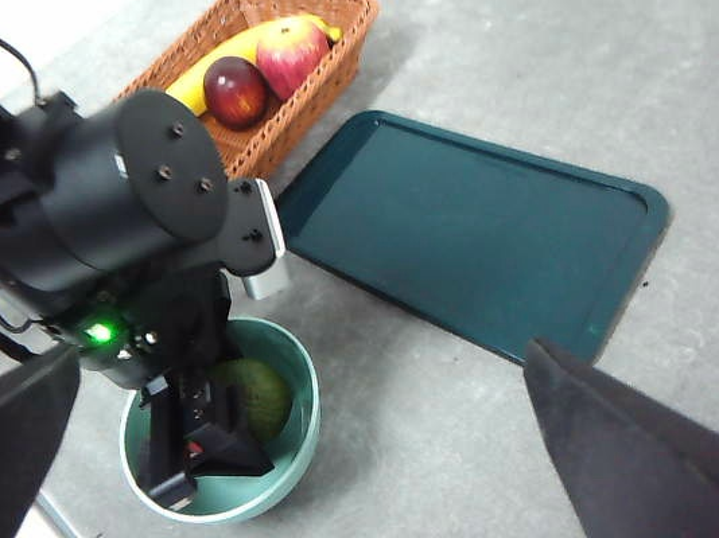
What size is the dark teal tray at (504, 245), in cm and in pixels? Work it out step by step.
Real size ≈ 26.8 cm
Opposite edges: (318, 154), (628, 295)
Apparent size = √((628 − 318)² + (295 − 154)²) = 341 px
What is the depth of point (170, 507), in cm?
29.2
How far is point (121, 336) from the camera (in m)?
0.27
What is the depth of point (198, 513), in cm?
33.1
